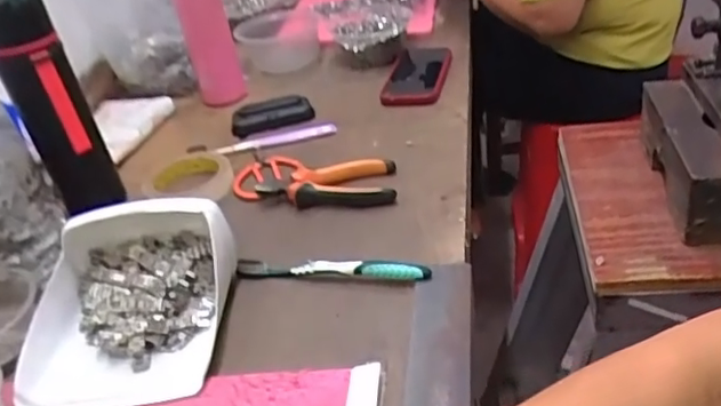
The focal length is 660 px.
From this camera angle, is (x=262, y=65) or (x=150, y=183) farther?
(x=262, y=65)

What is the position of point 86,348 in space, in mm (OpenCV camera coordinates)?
(-231, 122, 592)

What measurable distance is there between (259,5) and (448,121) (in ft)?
1.990

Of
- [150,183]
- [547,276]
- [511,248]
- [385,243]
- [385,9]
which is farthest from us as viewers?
[511,248]

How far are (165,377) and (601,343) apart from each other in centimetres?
40.8

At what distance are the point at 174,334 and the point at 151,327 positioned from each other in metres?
0.019

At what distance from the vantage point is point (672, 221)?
0.645m

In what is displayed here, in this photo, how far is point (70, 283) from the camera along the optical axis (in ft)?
2.035

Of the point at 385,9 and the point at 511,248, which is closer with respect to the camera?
the point at 385,9

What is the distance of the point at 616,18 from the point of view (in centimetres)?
111.4

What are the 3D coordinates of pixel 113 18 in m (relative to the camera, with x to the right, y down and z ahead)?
(-0.373, -0.281, 1.036)

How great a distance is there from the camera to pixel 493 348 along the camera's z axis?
57.11 inches

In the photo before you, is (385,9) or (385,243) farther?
(385,9)

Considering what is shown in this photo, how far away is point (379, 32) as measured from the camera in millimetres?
1017

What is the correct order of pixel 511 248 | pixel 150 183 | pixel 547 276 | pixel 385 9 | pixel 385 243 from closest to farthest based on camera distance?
pixel 385 243 → pixel 150 183 → pixel 547 276 → pixel 385 9 → pixel 511 248

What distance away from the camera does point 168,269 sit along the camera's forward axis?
23.61 inches

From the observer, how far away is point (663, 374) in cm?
36.7

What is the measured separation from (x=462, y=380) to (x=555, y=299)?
1.689ft

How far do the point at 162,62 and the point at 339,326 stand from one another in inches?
23.50

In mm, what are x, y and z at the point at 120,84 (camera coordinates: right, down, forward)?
(-367, -184, 1054)

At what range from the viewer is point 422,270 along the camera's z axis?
585 mm

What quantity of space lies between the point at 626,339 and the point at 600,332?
32 millimetres

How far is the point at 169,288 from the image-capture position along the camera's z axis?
1.945 feet
